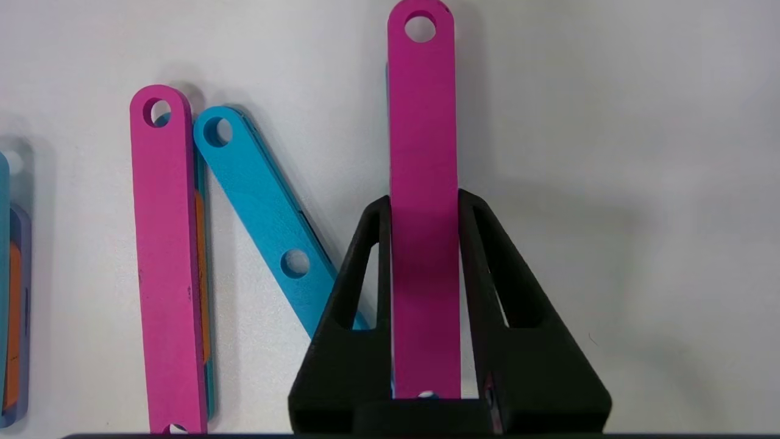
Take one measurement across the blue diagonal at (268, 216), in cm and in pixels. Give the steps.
Physical span ≈ 1.9 cm
Endpoints: (247, 230), (297, 200)
Span in pixels = √((297 - 247)² + (230 - 200)²) = 58 px
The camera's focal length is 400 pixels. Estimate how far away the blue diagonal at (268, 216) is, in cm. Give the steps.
Depth = focal length · physical span / span in pixels = 400 · 1.9 / 58 = 13.1 cm
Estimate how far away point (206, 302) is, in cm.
14.0
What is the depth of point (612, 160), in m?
0.129
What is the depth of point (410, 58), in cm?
11.7
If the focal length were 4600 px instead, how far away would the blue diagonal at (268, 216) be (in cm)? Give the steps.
Depth = focal length · physical span / span in pixels = 4600 · 1.9 / 58 = 150.7 cm
